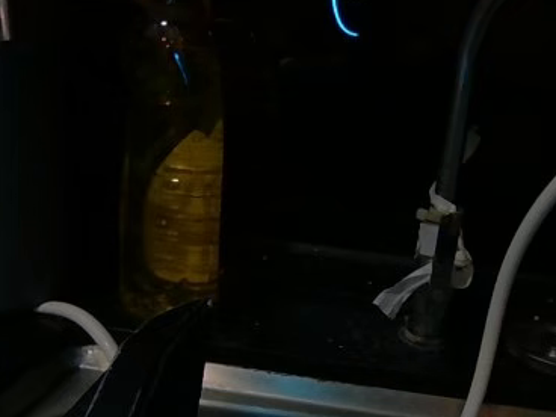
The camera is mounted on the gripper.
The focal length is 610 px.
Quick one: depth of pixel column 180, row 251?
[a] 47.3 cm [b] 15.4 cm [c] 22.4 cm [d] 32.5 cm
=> [a]
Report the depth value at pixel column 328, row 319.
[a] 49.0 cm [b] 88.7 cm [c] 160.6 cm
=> [a]
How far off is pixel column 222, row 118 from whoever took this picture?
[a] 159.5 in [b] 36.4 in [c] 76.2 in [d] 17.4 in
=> [d]
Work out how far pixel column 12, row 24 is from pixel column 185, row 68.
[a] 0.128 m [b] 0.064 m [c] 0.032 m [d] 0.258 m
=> [a]
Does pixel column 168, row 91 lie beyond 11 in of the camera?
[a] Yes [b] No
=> [a]
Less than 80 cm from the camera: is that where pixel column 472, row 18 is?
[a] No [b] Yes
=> [b]
